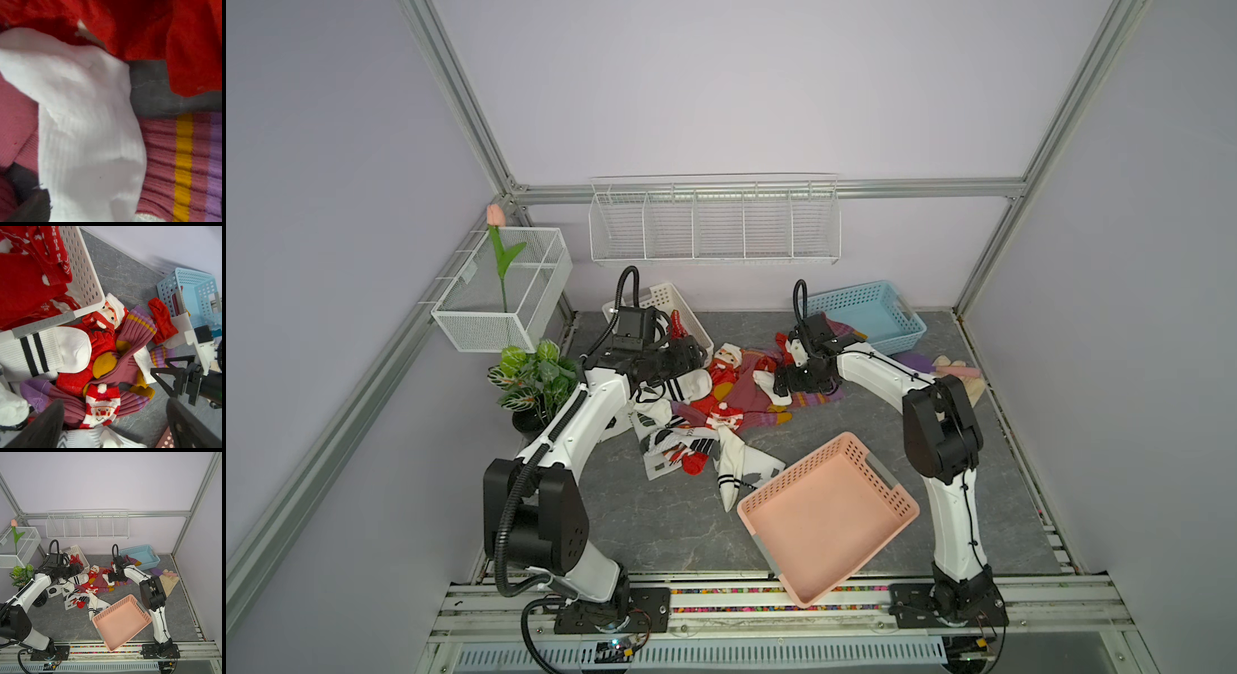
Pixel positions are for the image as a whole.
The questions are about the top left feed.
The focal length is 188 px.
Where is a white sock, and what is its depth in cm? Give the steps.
Position in the image: (89, 135)
Endpoints: (38, 150), (136, 119)
Size in pixels = sqrt((136 - 38)**2 + (150 - 119)**2) = 103 px
True size ~ 6.0 cm
Depth = focal length * true size / size in pixels = 188 * 6.0 / 103 = 11.0 cm
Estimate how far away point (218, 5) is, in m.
0.068
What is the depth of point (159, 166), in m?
0.123
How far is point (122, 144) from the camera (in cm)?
10.8
